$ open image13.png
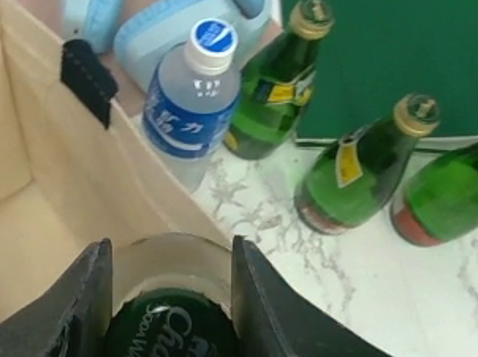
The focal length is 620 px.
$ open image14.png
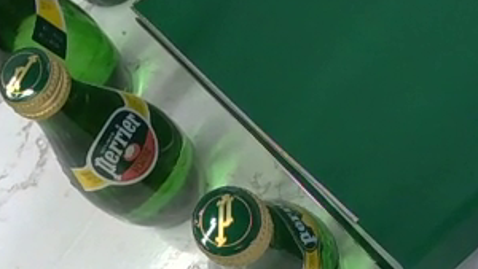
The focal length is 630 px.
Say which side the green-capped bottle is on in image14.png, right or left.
left
